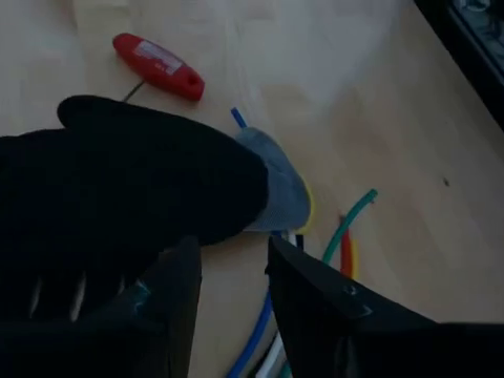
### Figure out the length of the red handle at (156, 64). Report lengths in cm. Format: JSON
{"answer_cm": 7.5}

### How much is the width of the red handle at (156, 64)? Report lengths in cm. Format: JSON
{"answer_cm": 2.7}

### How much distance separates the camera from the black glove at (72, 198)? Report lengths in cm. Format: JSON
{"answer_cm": 16.7}

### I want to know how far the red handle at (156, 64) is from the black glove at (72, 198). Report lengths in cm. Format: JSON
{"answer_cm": 12.5}

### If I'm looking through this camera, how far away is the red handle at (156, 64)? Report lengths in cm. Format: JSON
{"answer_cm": 24.3}

